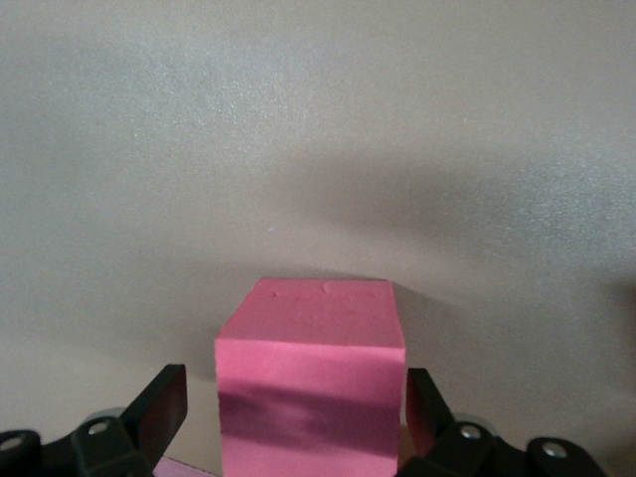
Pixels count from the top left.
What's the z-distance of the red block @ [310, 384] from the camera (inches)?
4.7 in
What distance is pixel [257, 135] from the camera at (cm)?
16.3 cm
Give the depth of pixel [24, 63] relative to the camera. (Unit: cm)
16.5 cm
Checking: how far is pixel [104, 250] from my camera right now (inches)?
7.2 in
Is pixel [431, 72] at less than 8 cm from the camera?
Nope
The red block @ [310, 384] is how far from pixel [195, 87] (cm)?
12.7 cm
